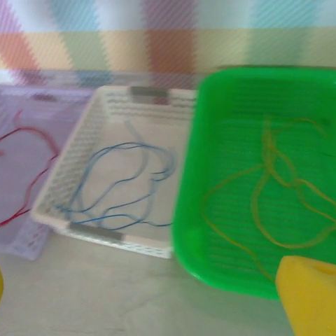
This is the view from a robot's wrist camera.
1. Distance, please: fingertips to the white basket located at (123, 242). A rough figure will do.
10in
